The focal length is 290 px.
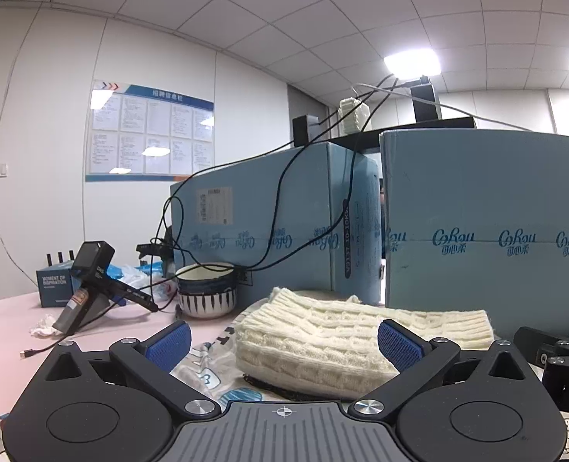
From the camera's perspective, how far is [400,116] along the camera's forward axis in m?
3.58

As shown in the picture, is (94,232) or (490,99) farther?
(490,99)

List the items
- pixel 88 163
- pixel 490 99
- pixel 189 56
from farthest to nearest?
pixel 490 99 > pixel 189 56 > pixel 88 163

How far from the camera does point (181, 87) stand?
2255 mm

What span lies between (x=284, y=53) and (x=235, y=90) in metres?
0.68

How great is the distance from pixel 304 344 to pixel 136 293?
35.9 centimetres

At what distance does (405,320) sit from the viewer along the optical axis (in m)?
0.25

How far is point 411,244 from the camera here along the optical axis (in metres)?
0.32

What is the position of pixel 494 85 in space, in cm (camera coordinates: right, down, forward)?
(277.4, -201.4, 267.1)

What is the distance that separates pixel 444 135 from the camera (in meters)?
0.29

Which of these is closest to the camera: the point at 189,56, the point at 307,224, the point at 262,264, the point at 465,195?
the point at 465,195

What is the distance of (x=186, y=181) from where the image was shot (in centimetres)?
62.2

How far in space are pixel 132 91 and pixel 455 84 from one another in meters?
3.73

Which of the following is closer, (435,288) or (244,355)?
(244,355)

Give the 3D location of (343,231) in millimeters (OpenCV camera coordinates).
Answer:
(84, 1, 402)

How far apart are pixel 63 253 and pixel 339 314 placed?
2.02 m

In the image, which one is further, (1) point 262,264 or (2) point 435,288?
(1) point 262,264

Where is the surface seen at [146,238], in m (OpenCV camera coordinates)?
(-1.090, 0.048, 2.067)

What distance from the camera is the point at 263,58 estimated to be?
9.001ft

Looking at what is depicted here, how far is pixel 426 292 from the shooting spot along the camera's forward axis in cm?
31.2

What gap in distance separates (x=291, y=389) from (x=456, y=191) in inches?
11.01

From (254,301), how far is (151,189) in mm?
1953

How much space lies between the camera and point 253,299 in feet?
1.63
